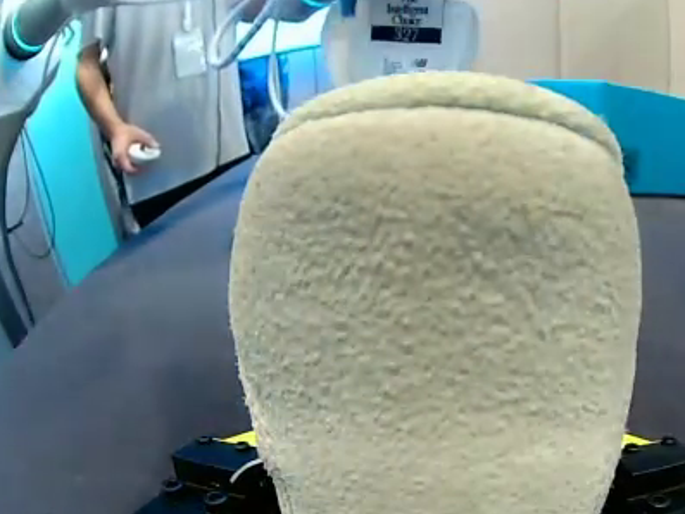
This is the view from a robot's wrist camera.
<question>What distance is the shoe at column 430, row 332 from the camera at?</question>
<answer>4.7 cm.</answer>
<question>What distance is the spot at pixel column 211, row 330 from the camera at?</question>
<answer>22.9 cm.</answer>
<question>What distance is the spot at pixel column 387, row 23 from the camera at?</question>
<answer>14.7 cm.</answer>
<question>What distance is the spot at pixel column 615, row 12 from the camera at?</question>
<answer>130.2 cm.</answer>
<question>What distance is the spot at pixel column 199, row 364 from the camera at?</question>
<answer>19.8 cm.</answer>
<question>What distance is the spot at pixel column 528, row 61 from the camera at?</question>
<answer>160.7 cm.</answer>
